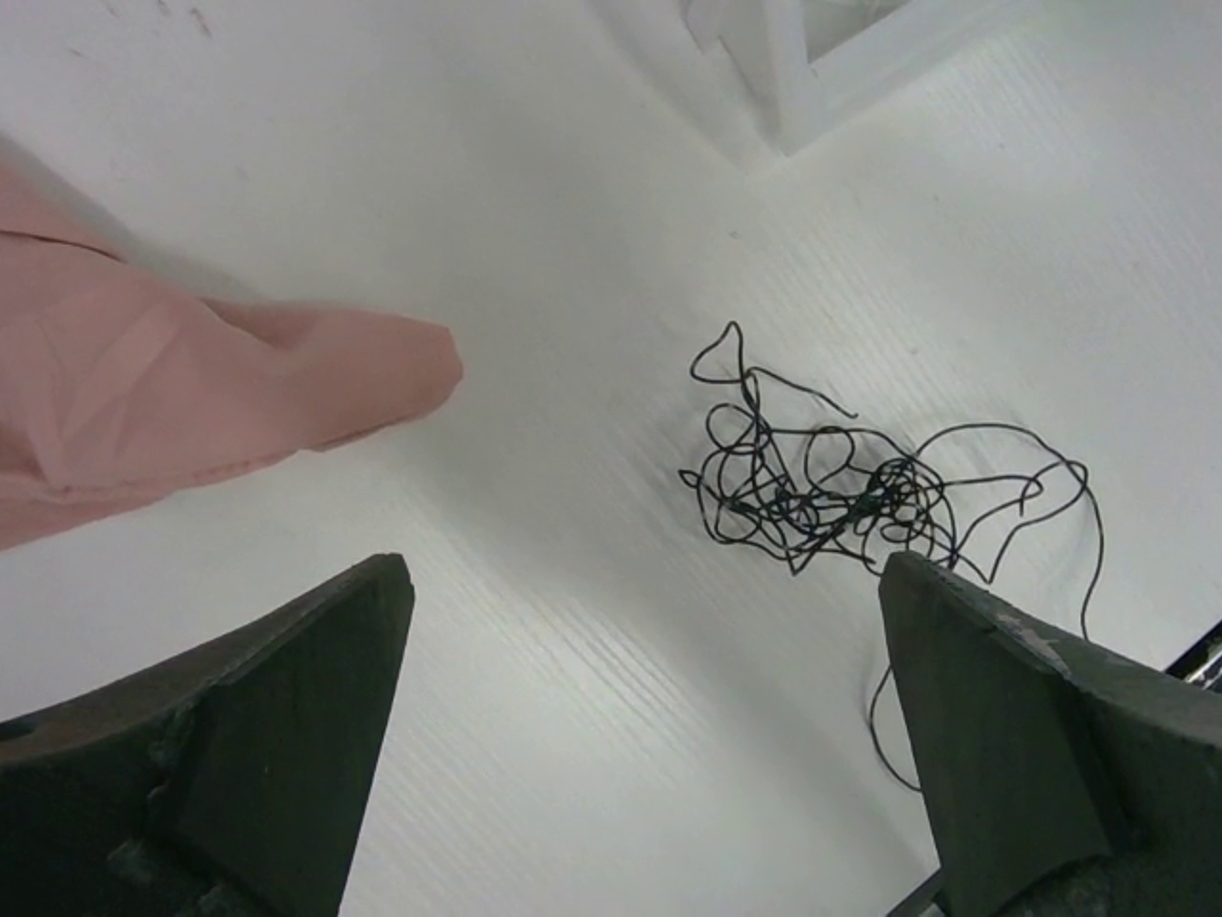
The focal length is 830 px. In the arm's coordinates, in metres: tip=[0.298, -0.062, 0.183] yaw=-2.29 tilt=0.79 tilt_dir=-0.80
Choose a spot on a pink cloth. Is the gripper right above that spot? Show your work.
Pink cloth: at (54, 390)
Where the gripper would land: (612, 467)
Error right in the picture ≈ -0.176 m
Error up in the picture ≈ 0.032 m
Picture right, in the arm's axes = (cos(yaw), sin(yaw)) = (cos(-2.29), sin(-2.29)) = (-0.659, -0.752)
Picture up, in the arm's axes = (-sin(yaw), cos(yaw)) = (0.752, -0.659)
Move = error right × picture right + error up × picture up = -0.176 × (-0.659, -0.752) + 0.032 × (0.752, -0.659) = (0.140, 0.111) m
New position = tip + move = (0.298, -0.062) + (0.140, 0.111) = (0.438, 0.049) m
Length of the move = √(0.140² + 0.111²) = 0.179 m
Lined up (within 0.02 m)? 0.179 ≥ 0.02, so no
